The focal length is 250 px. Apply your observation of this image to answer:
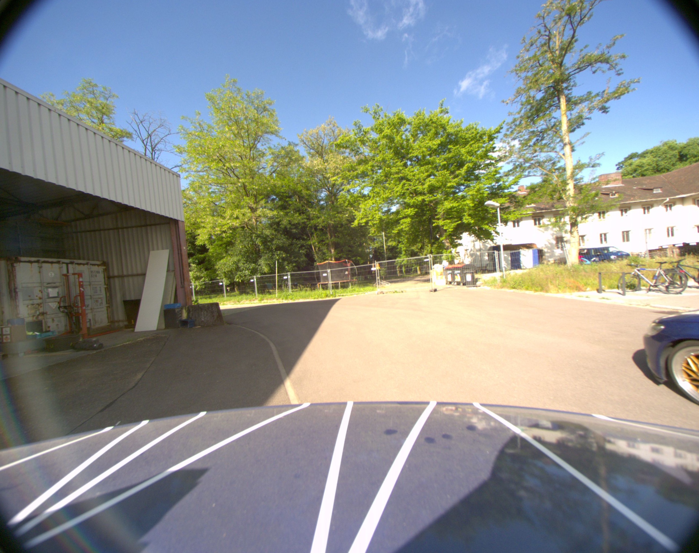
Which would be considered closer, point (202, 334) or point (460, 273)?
point (202, 334)

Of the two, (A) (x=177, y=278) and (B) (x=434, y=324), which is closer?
(B) (x=434, y=324)

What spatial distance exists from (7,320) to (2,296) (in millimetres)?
683

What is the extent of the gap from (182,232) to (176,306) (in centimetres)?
276

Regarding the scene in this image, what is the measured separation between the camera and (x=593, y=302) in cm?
749

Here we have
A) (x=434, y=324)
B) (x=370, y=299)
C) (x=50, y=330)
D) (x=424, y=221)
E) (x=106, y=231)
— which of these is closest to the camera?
(x=434, y=324)

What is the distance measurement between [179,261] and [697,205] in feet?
181

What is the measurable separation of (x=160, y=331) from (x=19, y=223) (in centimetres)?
756

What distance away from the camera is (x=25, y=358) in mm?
6292

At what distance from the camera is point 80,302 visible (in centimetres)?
763

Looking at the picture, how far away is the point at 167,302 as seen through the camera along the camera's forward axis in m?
8.70

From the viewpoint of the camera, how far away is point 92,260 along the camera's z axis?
9.36 metres

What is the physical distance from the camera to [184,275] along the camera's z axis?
29.8 ft

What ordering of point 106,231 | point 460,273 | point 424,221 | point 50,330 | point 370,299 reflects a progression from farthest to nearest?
point 424,221 → point 460,273 → point 370,299 → point 106,231 → point 50,330

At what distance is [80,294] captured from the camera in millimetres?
7671

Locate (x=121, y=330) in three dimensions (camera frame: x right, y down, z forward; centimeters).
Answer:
(-877, 193, 937)

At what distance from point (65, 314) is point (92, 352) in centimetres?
340

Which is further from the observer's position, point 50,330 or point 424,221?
point 424,221

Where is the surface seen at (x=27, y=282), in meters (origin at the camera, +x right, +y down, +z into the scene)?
(-9.23, 0.09, 7.01)

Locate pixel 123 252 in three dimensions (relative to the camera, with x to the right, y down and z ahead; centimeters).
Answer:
(-858, -103, 925)

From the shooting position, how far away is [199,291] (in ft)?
148

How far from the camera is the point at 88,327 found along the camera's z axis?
8307 mm

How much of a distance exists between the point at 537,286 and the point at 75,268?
17.2m
